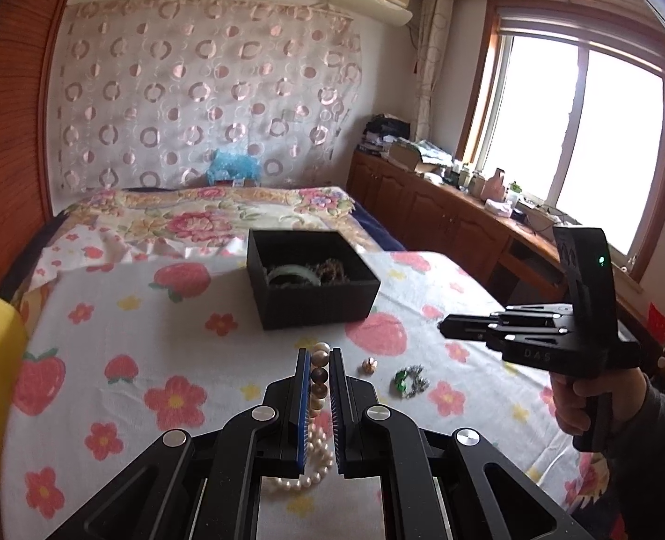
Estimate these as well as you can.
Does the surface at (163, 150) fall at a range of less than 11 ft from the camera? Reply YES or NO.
YES
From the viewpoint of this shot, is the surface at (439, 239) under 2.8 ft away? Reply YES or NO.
NO
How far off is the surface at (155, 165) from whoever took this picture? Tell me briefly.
Depth: 5.4 ft.
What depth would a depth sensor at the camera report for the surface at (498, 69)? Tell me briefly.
Roughly 4.8 ft from the viewpoint.
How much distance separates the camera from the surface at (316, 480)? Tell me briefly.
Its depth is about 0.6 ft.
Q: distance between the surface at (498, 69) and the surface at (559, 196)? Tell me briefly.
Roughly 3.4 ft in a straight line.
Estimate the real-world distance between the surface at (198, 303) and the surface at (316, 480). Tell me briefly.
That's roughly 0.7 ft.
